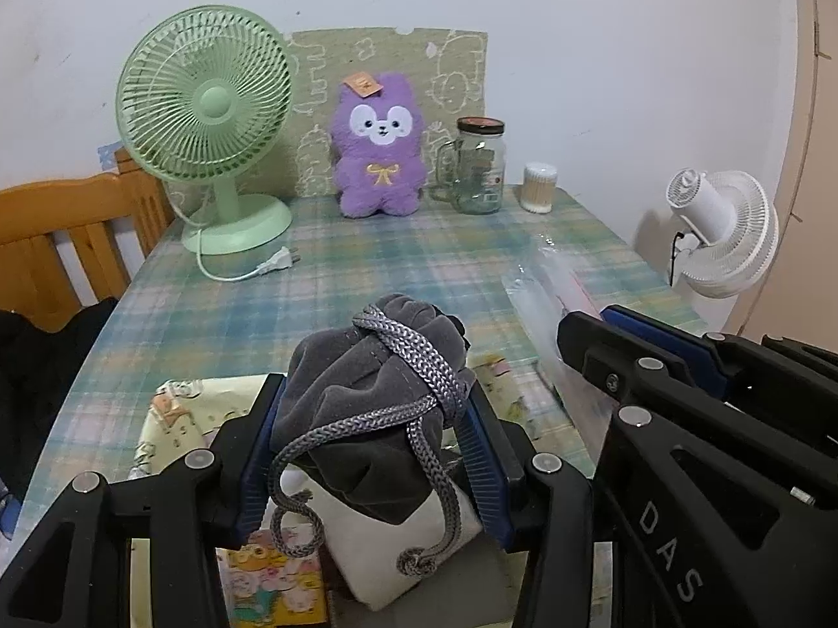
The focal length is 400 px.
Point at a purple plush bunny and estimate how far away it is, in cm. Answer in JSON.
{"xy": [377, 134], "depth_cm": 53.8}
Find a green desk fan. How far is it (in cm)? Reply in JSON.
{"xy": [204, 90], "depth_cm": 36.3}
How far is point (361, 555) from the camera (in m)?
0.157
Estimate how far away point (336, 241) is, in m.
0.528
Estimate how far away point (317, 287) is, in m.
0.442
